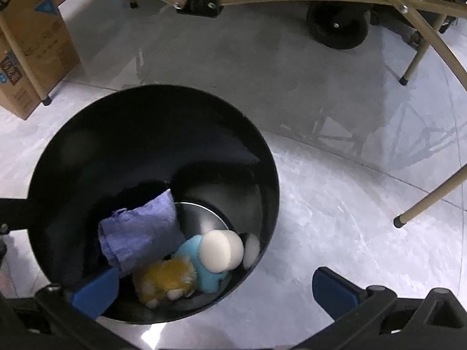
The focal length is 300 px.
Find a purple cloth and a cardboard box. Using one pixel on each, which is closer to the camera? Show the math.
Purple cloth: pixel (136, 237), depth ≈ 40.2 cm
Cardboard box: pixel (38, 27), depth ≈ 49.2 cm
Comparison: 40.2 < 49.2
Answer: purple cloth
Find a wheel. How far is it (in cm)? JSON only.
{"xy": [347, 37], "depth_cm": 63.9}
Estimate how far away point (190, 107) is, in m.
0.292
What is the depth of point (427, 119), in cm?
62.3
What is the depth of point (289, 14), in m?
0.761
